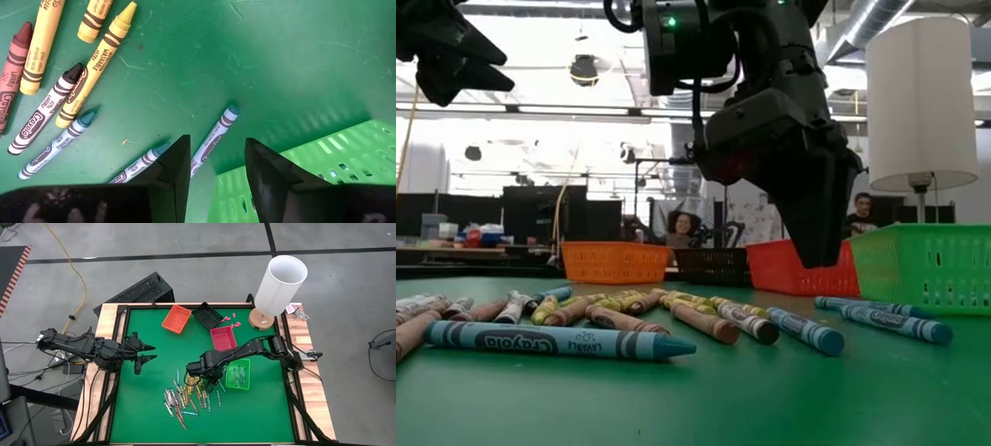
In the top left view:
Determine the left-right offset of the green tray seen at <322, 161> from the fingertips. Round it. Spell it out.
Answer:
Right seven centimetres.
Measure the gap from the fingertips to the blue crayon seen at <213, 139>. Round it. Spell it out.
Answer:
Three centimetres.
Give me the range from the camera to the green tray seen at <322, 161>. Round it. Spell it out.
Answer:
Thirteen centimetres.
